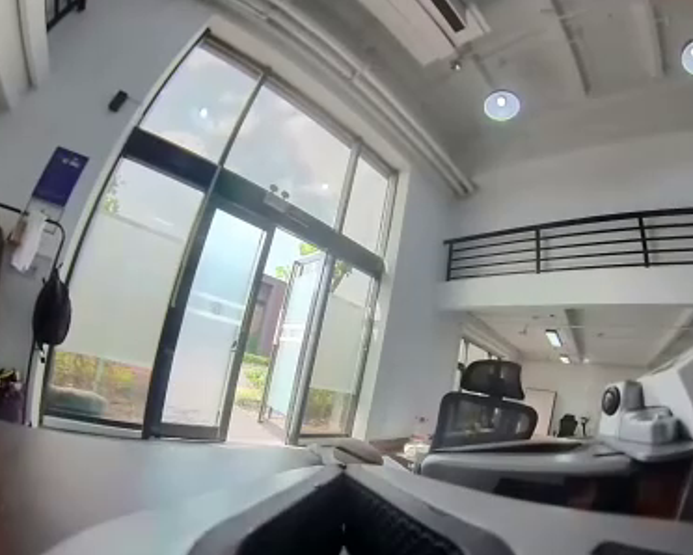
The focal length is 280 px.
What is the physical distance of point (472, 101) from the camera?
422.6 cm

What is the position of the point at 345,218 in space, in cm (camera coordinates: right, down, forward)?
(-1.0, -80.6, 385.3)

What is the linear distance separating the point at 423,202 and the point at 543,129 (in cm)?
253.0

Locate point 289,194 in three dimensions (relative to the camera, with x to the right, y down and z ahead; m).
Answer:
(-0.672, -1.007, 3.332)

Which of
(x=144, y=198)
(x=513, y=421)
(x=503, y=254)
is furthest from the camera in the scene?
(x=503, y=254)

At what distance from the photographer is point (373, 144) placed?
427.3 cm

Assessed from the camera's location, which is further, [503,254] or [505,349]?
[505,349]

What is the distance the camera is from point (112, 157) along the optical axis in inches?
76.33

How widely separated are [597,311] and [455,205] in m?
2.974

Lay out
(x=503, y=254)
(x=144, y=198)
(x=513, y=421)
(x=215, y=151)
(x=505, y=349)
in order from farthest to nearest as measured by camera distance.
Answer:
(x=505, y=349) > (x=503, y=254) > (x=215, y=151) > (x=144, y=198) > (x=513, y=421)

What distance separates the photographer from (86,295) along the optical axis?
185.7cm

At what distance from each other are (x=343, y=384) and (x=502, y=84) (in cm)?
514.2

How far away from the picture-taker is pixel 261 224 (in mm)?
3036

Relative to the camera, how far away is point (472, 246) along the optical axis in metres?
4.593

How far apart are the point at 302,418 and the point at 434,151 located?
4409 millimetres

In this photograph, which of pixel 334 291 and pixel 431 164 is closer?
pixel 334 291

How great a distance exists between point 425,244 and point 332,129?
89.16 inches

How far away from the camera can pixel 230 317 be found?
2689 mm

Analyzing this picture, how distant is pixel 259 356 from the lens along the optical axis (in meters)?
3.190

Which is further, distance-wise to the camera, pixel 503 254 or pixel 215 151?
pixel 503 254

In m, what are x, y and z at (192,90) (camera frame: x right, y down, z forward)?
(-1.655, -2.137, 2.664)

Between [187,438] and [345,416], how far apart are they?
2.071 metres

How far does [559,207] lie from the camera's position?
3.671 m
